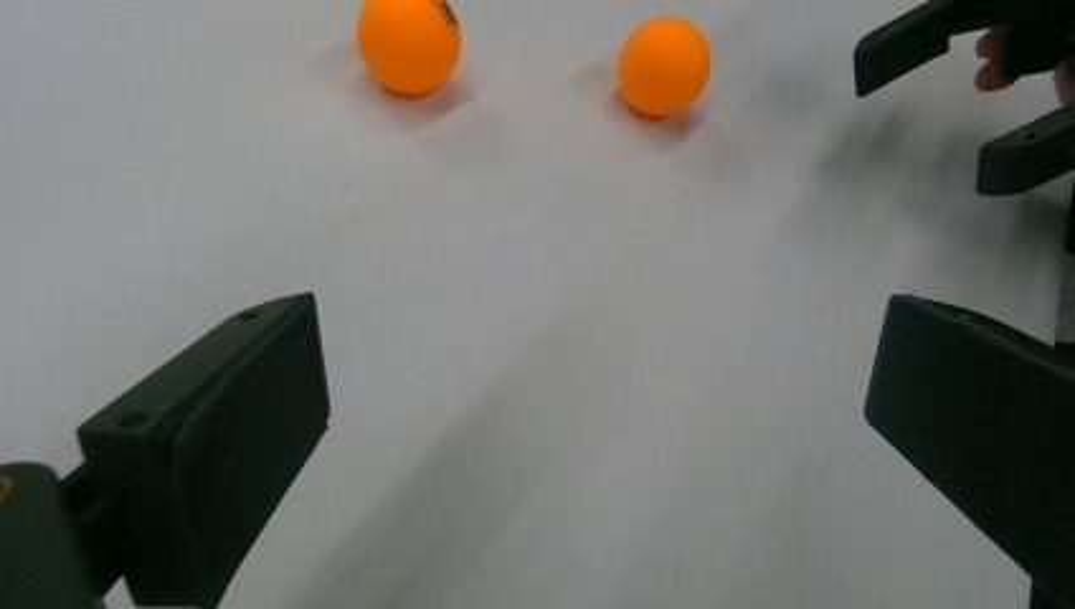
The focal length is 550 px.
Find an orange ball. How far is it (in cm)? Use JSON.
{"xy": [409, 34], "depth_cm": 20.0}
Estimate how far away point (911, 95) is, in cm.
30.7
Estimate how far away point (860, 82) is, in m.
0.243
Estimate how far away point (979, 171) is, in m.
0.187
